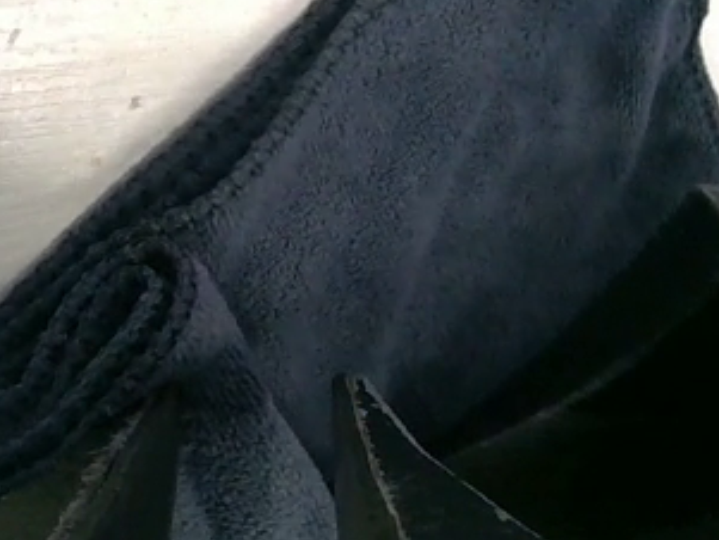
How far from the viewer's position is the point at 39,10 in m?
0.115

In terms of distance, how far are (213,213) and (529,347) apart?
0.112 metres

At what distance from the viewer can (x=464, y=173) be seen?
185 millimetres

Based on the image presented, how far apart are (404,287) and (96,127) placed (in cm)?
7.7

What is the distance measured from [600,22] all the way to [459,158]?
45mm

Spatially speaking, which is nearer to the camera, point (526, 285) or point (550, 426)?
point (550, 426)

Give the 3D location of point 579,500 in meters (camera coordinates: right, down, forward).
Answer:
(0.042, 0.044, 0.184)

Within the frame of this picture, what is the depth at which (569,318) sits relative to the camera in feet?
0.778

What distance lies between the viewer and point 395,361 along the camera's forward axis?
0.194 meters

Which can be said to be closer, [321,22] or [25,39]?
[25,39]

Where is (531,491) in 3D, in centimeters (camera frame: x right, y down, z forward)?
(3.3, 4.3, 18.6)

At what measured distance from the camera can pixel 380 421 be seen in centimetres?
12.1

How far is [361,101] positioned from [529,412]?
0.299 ft

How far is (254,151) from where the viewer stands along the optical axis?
142 millimetres

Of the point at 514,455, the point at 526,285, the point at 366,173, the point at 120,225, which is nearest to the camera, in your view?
the point at 120,225

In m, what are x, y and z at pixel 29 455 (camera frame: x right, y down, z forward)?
(-0.047, 0.026, 0.130)

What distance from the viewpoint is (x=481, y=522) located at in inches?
3.52

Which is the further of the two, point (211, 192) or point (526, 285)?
point (526, 285)

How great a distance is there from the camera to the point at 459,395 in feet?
0.713

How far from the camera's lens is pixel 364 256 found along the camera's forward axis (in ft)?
0.566

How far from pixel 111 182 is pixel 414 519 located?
72 mm

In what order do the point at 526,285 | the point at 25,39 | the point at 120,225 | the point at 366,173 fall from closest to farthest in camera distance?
the point at 25,39
the point at 120,225
the point at 366,173
the point at 526,285

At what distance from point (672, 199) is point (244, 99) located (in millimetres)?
146
